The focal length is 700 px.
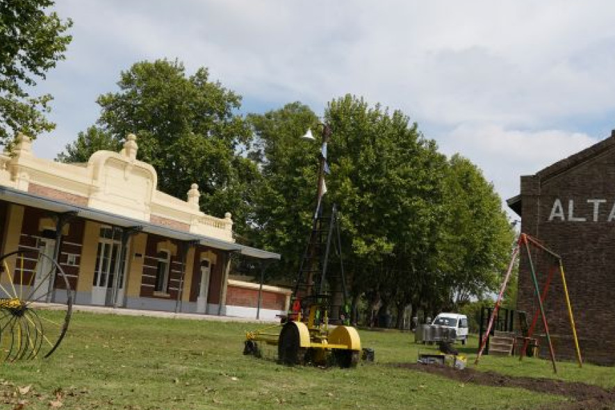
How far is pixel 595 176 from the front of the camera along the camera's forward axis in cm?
2847

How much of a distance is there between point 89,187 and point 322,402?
2466cm

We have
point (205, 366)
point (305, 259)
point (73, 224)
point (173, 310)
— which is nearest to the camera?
point (205, 366)

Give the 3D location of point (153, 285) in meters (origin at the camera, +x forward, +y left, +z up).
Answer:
(36.06, 7.88, -4.16)

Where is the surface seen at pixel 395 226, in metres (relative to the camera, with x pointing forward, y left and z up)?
(42.37, -5.33, -1.32)

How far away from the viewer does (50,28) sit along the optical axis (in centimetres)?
2295

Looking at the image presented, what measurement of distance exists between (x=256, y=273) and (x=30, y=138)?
33890 millimetres

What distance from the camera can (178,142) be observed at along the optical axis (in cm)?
5095

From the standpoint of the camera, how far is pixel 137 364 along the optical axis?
40.5ft

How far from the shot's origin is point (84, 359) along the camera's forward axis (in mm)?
12431

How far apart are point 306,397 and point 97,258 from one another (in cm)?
2471

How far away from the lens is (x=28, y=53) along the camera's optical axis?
22853mm

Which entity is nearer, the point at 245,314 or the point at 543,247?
the point at 543,247

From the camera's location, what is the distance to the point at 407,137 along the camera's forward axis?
4433 cm

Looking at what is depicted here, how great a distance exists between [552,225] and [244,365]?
19.0 metres

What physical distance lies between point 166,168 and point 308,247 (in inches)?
1503

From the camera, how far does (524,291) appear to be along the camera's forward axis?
94.1ft

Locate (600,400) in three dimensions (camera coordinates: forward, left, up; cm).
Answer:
(1232, -517, -345)

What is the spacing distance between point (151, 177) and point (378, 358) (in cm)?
1969

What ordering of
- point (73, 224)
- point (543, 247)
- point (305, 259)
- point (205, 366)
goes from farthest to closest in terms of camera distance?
point (73, 224) → point (543, 247) → point (305, 259) → point (205, 366)

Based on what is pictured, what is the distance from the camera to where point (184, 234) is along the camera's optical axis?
33.9 m

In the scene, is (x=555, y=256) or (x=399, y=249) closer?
(x=555, y=256)

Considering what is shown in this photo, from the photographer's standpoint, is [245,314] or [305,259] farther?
[245,314]
